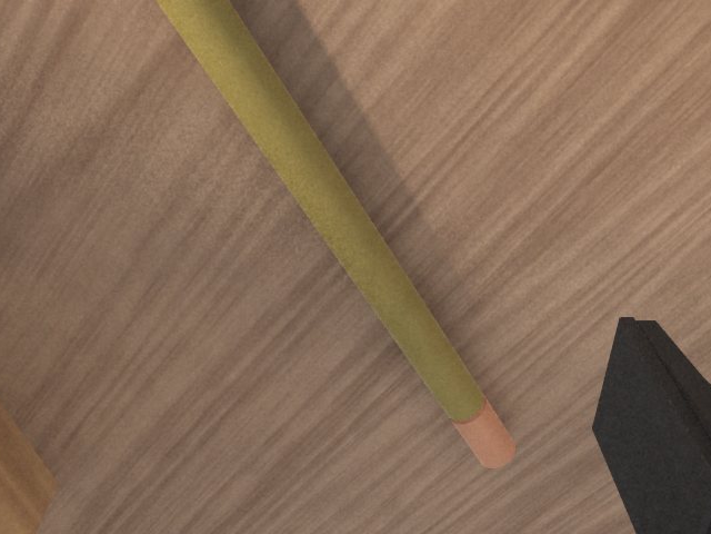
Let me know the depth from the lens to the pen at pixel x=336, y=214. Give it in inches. 3.5
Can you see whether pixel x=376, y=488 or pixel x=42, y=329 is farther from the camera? pixel x=376, y=488
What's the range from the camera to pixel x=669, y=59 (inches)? 3.4
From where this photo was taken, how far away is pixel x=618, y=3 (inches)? 3.3
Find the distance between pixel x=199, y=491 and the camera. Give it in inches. 5.1
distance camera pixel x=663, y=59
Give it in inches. 3.4
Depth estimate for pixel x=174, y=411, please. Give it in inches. 4.6
